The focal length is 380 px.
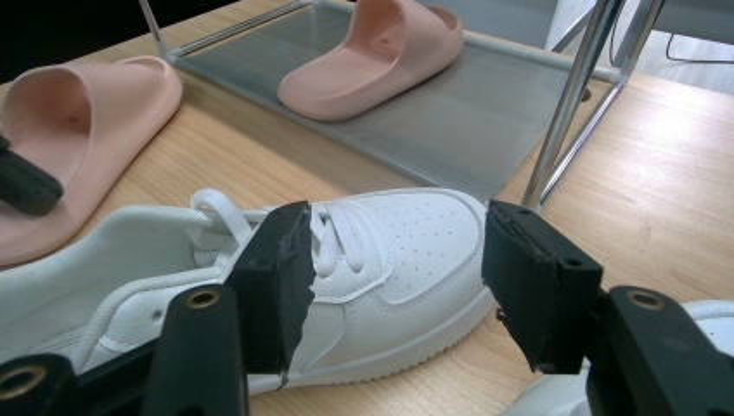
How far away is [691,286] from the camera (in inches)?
9.22

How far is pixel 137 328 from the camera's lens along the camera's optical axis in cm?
12.3

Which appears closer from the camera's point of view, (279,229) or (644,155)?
(279,229)

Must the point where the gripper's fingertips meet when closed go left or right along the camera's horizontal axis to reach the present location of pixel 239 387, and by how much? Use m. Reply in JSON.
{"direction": "left", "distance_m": 0.026}

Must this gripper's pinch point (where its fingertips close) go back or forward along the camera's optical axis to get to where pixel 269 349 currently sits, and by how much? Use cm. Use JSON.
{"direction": "back", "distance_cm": 3.8}

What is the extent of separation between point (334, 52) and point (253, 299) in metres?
0.382

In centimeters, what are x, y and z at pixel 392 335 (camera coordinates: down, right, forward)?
(6.1, 1.2, 17.8)

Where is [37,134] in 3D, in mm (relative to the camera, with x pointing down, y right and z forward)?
(-66, -299, 339)

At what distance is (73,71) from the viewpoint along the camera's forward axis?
1.033 ft

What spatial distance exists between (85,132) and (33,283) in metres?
0.230

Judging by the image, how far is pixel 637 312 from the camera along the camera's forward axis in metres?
0.062

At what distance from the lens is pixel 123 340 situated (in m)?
0.121

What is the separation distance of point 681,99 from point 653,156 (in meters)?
0.111

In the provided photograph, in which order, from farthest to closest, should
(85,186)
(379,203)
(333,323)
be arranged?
(85,186) → (379,203) → (333,323)

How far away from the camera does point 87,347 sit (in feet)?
0.388

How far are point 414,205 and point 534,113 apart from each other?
22.3 cm

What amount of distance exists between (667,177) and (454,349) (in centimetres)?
23.5

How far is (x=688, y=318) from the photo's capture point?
6.1cm

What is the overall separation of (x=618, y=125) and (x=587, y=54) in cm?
21.4

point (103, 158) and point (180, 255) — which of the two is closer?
point (180, 255)

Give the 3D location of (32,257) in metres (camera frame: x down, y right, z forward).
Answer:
(0.037, -0.245, 0.274)

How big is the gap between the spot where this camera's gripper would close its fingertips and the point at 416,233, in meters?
0.083

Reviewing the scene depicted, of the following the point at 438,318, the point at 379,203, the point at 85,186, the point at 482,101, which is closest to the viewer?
the point at 438,318

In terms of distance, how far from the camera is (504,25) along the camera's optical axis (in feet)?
5.297

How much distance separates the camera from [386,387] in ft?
0.658

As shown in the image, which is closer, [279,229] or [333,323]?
[279,229]

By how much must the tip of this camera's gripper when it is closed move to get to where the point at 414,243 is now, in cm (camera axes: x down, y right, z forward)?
(1.1, 1.5, 7.6)
